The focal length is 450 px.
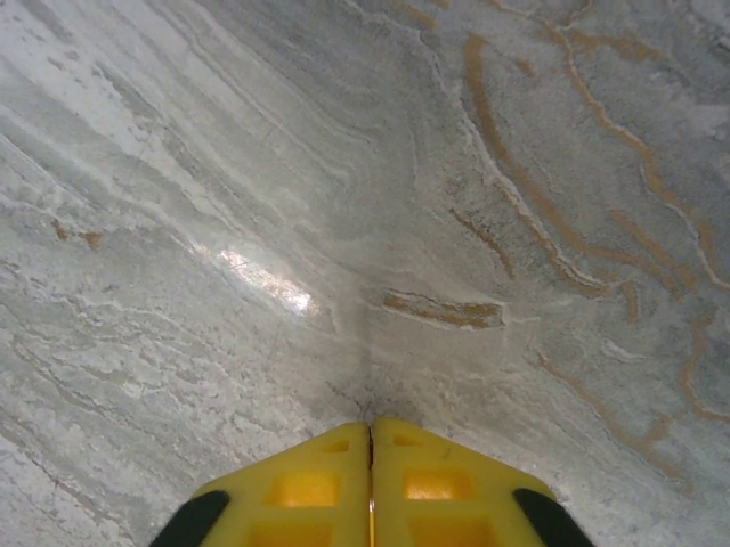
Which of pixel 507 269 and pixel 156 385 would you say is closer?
pixel 507 269

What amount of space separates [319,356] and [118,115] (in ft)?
0.21

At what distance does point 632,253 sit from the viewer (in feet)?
0.27

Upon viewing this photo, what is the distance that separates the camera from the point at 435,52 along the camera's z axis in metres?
0.08

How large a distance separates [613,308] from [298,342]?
0.07 m

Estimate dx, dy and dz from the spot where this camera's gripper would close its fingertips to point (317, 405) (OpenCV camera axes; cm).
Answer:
(-1.2, -0.5, 1.0)

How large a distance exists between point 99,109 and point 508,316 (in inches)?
3.59

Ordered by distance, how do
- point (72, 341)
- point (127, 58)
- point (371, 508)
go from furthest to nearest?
point (72, 341), point (127, 58), point (371, 508)

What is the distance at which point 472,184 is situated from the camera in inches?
3.24

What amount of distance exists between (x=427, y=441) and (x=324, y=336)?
1.24 inches

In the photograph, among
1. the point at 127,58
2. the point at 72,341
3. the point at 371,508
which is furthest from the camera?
the point at 72,341

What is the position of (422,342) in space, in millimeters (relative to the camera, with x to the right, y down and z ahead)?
(12, 14, 94)

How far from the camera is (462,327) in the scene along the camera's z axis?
0.09 metres

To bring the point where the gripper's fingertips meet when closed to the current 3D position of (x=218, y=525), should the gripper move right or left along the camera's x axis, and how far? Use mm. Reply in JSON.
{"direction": "left", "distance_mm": 20}

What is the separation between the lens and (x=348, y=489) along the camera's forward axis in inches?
2.55

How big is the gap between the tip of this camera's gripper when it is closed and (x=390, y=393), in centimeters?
1.2

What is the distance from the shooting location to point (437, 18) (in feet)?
0.24

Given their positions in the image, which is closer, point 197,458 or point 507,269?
point 507,269

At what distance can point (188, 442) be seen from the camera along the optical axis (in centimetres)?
11.3

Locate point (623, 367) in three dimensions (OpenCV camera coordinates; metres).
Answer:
(0.052, 0.019, 0.090)

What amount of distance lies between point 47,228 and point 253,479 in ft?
0.24

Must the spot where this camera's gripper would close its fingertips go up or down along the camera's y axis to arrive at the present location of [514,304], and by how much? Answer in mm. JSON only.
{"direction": "up", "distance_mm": 29}

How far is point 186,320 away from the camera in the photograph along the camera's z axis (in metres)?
0.10

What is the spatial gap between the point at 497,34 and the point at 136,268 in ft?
0.28

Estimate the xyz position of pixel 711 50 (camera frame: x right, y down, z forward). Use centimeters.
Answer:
(5.5, -3.6, 7.0)

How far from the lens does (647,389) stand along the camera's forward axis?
0.298 feet

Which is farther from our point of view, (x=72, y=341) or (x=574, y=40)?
(x=72, y=341)
